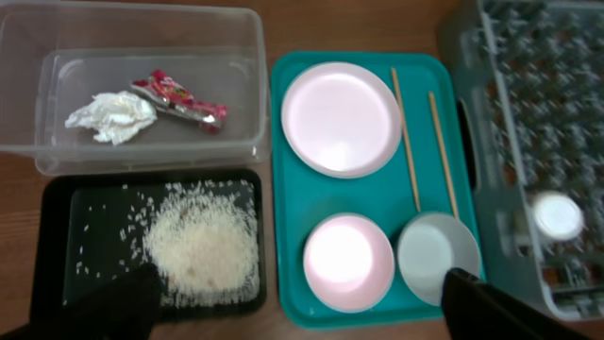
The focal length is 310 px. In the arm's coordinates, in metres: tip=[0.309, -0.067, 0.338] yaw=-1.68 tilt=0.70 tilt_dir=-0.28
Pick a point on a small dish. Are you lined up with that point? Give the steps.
Small dish: at (349, 256)
Going straight down, the gripper lands at: (266, 250)
Error right in the picture ~ 0.116 m
Error up in the picture ~ -0.007 m
Picture right, in the arm's axes = (cos(yaw), sin(yaw)) = (cos(-1.68), sin(-1.68)) = (-0.109, -0.994)
Picture up, in the arm's axes = (-sin(yaw), cos(yaw)) = (0.994, -0.109)
Move = error right * picture right + error up * picture up = 0.116 * (-0.109, -0.994) + (-0.007) * (0.994, -0.109) = (-0.020, -0.115) m
New position = tip + move = (0.309, -0.067) + (-0.020, -0.115) = (0.289, -0.182) m
Distance to move = sqrt((-0.020)**2 + (-0.115)**2) = 0.117 m
Lined up (within 0.02 m)? 0.117 >= 0.02, so no
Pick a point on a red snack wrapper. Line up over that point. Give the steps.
Red snack wrapper: at (158, 89)
Going straight down, the gripper lands at: (266, 250)
Error right in the picture ~ -0.163 m
Error up in the picture ~ 0.222 m
Picture right, in the arm's axes = (cos(yaw), sin(yaw)) = (cos(-1.68), sin(-1.68)) = (-0.109, -0.994)
Picture up, in the arm's axes = (-sin(yaw), cos(yaw)) = (0.994, -0.109)
Move = error right * picture right + error up * picture up = -0.163 * (-0.109, -0.994) + 0.222 * (0.994, -0.109) = (0.238, 0.138) m
New position = tip + move = (0.309, -0.067) + (0.238, 0.138) = (0.547, 0.071) m
Distance to move = sqrt(0.238**2 + 0.138**2) = 0.275 m
Lined up to begin with (within 0.02 m)? 0.275 >= 0.02, so no
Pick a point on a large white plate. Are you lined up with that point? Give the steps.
Large white plate: at (341, 116)
Going straight down, the gripper lands at: (266, 250)
Error right in the picture ~ 0.109 m
Error up in the picture ~ 0.204 m
Picture right, in the arm's axes = (cos(yaw), sin(yaw)) = (cos(-1.68), sin(-1.68)) = (-0.109, -0.994)
Picture up, in the arm's axes = (-sin(yaw), cos(yaw)) = (0.994, -0.109)
Move = error right * picture right + error up * picture up = 0.109 * (-0.109, -0.994) + 0.204 * (0.994, -0.109) = (0.191, -0.131) m
New position = tip + move = (0.309, -0.067) + (0.191, -0.131) = (0.500, -0.198) m
Distance to move = sqrt(0.191**2 + (-0.131)**2) = 0.232 m
Lined up (within 0.02 m)? 0.232 >= 0.02, so no
